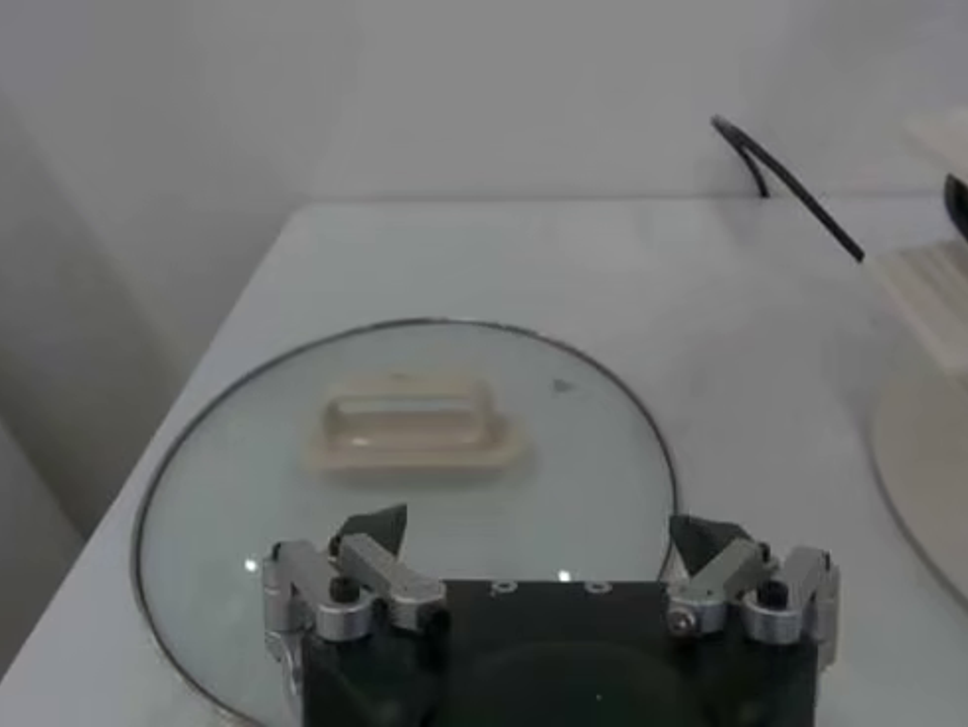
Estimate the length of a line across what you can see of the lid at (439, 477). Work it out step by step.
Real size ~ 27.3 cm
Endpoints: (139, 598), (636, 399)
Size in the image = sqrt((636 - 139)**2 + (598 - 399)**2) = 535 px
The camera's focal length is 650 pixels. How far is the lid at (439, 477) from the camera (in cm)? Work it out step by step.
Depth = focal length * real size / size in the image = 650 * 27.3 / 535 = 33.2 cm
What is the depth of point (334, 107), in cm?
55.9
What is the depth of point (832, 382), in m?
0.400
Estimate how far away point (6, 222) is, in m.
0.618
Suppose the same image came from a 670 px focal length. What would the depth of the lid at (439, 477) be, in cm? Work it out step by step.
Depth = focal length * real size / size in the image = 670 * 27.3 / 535 = 34.2 cm
